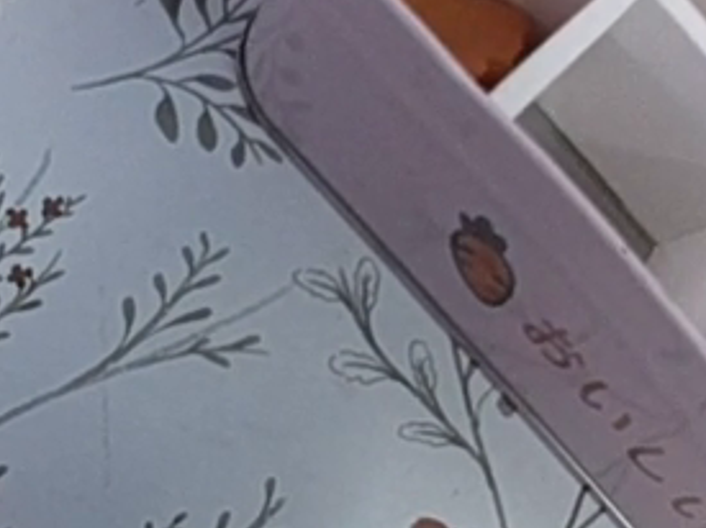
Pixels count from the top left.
Question: camera to the spot at pixel x=32, y=252 distance pls
Answer in centimeters.
Answer: roughly 14.4 cm

Question: Depth reading at the spot at pixel x=560, y=111? Answer in centimeters.
Answer: roughly 16.2 cm

Question: Distance of the spot at pixel x=198, y=1 from the lens? Answer in centimeters.
Answer: roughly 16.4 cm

Question: how far between the spot at pixel x=198, y=206 and the spot at pixel x=32, y=252
Answer in centimeters.
Answer: roughly 3.1 cm

Question: What's the depth of the spot at pixel x=198, y=206 in this frame? Answer in centimeters.
Answer: roughly 15.5 cm

